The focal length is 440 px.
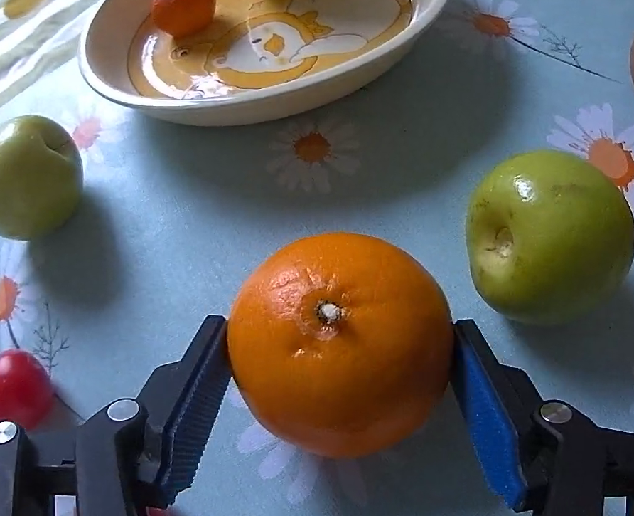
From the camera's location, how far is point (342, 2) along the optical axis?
8.41 inches

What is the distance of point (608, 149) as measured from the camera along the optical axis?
0.159m

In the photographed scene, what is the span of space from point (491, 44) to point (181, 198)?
0.563 ft

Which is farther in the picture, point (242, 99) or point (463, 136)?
point (463, 136)

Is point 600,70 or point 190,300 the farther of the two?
point 600,70

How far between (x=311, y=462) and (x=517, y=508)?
0.076 meters

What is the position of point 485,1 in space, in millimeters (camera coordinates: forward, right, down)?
(213, 99, -150)

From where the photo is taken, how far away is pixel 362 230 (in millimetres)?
160

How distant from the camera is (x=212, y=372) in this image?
0.328 feet

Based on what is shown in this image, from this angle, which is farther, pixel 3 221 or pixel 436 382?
pixel 3 221

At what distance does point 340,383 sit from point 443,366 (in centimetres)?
2.8

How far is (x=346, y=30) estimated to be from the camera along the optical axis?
20.1cm

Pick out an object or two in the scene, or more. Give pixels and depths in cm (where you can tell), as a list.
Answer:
- glossy ceramic bowl (416,13)
- cloth-covered desk (202,218): 17.1 cm

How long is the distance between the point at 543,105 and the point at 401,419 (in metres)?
0.156

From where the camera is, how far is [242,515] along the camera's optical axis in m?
0.122

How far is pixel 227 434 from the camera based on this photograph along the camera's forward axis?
0.440 feet

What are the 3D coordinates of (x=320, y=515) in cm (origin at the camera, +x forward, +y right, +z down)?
(11.9, 0.0, 8.0)

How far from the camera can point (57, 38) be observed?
1.953 feet
